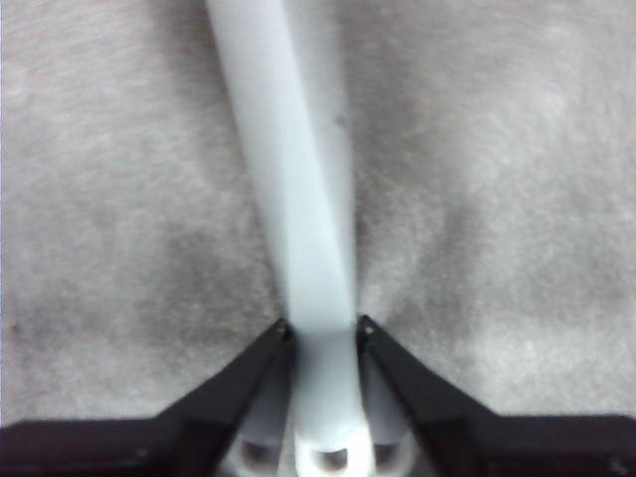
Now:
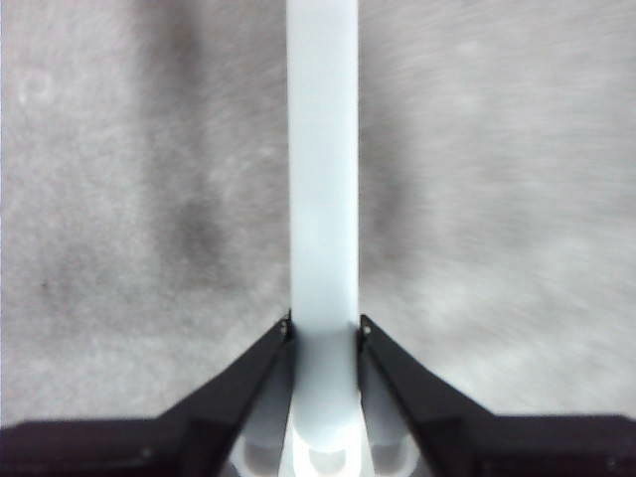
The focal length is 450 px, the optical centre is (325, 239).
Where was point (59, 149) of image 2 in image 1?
[34, 161]
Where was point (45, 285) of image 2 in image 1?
[18, 328]
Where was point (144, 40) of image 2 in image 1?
[138, 25]
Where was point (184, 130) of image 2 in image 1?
[186, 139]
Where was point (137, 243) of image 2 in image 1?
[129, 278]
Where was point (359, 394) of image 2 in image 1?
moved
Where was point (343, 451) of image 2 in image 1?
moved
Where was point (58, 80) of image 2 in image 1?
[32, 76]
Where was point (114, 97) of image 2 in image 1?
[101, 97]
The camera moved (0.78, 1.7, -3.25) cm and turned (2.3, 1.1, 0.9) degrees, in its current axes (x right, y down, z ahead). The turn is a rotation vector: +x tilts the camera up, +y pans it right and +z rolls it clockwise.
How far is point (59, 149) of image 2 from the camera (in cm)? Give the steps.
Same point in image 1: (34, 161)
Lens distortion: small
Without the rotation = (34, 161) rotated by (-2.3, -1.1, -0.9) degrees = (22, 183)
Shift in x = 22 - 59 = -37 px
Pixels from centre = 22 - 325 = -303 px
Depth = (focal length × move right - pixels from centre × move ahead) / shift = (450 × 0.78 - (-303) × (-3.25)) / (-37) = (351 - 984.75) / (-37) = -633.75 / (-37) = 17.1 cm
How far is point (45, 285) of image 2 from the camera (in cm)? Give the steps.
Same point in image 1: (18, 328)
Lens distortion: small
Without the rotation = (18, 328) rotated by (-2.3, -1.1, -0.9) degrees = (4, 353)
Shift in y = 353 - 285 = 68 px
Pixels from centre = 353 - 239 = 114 px
Depth = (focal length × move down - pixels from centre × move ahead) / shift = (450 × 1.7 - 114 × (-3.25)) / 68 = (765 - (-370.5)) / 68 = 1135.5 / 68 = 16.7 cm
